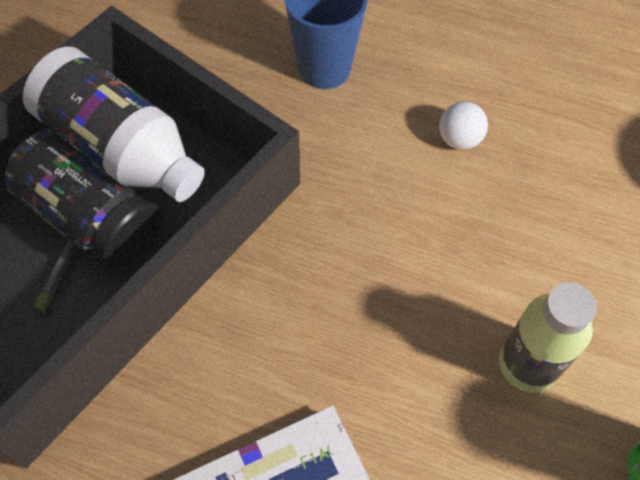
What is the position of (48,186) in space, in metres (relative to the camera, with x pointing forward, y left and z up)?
(0.592, 0.200, 0.040)

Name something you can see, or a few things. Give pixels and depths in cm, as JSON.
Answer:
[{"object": "bottle", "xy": [110, 123], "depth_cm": 56.5}, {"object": "cup", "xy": [325, 43], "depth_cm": 65.0}]

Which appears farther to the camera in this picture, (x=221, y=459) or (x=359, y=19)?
(x=359, y=19)

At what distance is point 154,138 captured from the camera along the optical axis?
1.858 ft

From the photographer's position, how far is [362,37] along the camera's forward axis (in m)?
0.74

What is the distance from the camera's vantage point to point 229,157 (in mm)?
676

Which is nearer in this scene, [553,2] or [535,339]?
[535,339]

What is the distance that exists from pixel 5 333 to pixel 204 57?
0.983ft

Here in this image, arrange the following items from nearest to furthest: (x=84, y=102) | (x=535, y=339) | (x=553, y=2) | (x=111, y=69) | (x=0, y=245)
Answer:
(x=535, y=339) → (x=84, y=102) → (x=0, y=245) → (x=111, y=69) → (x=553, y=2)

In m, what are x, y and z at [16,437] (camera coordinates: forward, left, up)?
(0.518, 0.196, -0.128)

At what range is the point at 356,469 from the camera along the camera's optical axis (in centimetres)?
54.2

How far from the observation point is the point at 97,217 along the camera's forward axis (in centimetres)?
58.0

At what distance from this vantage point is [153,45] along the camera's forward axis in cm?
64.0

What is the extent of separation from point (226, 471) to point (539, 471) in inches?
8.56

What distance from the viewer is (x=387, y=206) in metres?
0.66

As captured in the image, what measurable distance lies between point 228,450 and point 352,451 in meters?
0.09

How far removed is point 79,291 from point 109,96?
15.3 cm

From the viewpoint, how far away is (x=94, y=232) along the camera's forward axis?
583 millimetres
